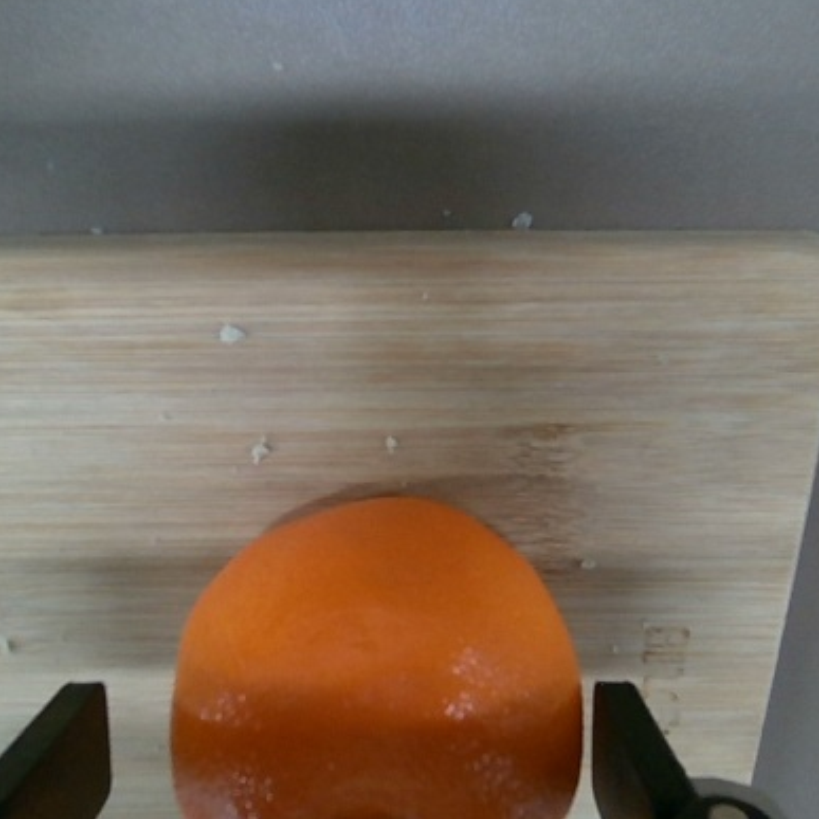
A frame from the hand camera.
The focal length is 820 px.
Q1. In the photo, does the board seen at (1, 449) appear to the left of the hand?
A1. yes

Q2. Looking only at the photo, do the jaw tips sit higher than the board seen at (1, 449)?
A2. no

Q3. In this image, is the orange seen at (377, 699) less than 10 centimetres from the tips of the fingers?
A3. yes

